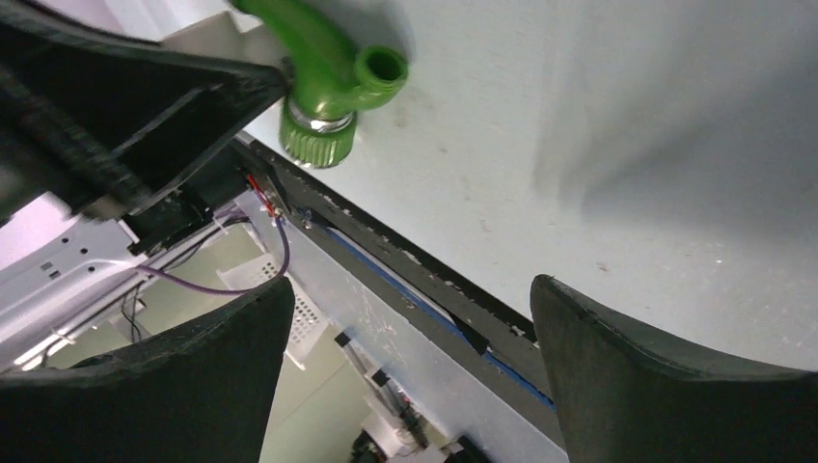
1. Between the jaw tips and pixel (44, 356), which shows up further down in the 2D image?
pixel (44, 356)
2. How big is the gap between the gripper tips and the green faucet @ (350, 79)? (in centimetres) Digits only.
8.6
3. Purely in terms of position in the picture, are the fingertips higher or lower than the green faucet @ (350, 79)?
lower
